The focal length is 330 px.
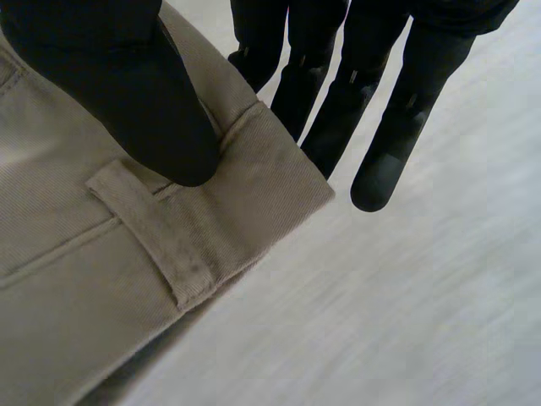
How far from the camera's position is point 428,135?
0.540 meters

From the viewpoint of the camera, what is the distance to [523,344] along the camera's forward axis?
18.29 inches

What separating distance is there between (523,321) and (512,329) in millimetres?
21

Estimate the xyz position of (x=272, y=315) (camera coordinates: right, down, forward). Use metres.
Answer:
(0.007, 0.161, 0.464)

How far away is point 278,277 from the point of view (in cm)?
47.9

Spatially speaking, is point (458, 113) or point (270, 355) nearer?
point (270, 355)

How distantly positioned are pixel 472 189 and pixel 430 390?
30.1 cm

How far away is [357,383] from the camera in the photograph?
44.4 cm

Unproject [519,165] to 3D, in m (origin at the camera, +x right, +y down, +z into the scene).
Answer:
(0.403, -0.056, 0.527)

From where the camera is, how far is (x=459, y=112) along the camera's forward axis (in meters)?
0.548

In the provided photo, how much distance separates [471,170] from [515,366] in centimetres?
28.7

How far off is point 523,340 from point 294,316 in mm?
326

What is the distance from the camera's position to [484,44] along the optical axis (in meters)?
0.568

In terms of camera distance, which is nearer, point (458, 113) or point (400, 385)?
point (400, 385)

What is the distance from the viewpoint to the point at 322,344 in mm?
456

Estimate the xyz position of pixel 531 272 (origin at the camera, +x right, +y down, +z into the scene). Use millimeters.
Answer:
(392, 108, 490)

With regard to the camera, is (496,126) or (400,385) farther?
(496,126)

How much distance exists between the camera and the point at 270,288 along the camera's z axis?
47.5 cm

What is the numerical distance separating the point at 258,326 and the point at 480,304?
1.059ft

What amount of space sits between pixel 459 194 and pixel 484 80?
207mm

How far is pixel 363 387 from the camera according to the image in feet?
1.455
